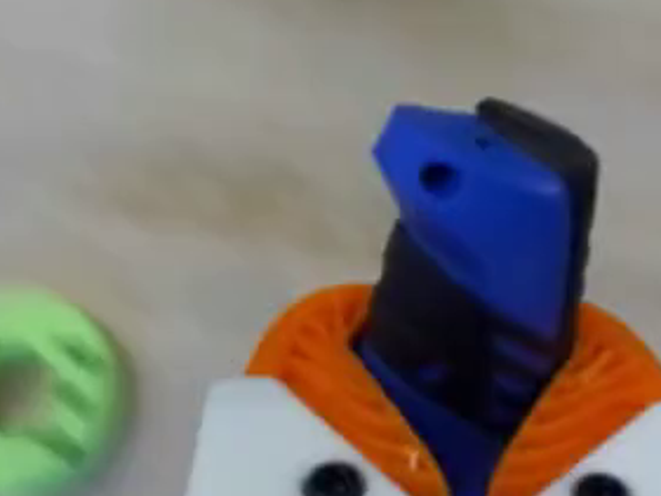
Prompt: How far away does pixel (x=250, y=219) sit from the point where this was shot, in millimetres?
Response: Roughly 446 mm.

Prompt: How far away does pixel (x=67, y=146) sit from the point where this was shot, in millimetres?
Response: Roughly 460 mm.

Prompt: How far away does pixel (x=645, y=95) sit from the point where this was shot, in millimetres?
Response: Roughly 465 mm.

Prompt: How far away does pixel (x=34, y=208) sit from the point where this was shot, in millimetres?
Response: Roughly 450 mm.

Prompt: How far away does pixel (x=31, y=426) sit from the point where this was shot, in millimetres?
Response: Roughly 402 mm.

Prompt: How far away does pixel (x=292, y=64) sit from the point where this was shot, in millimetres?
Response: Roughly 473 mm.

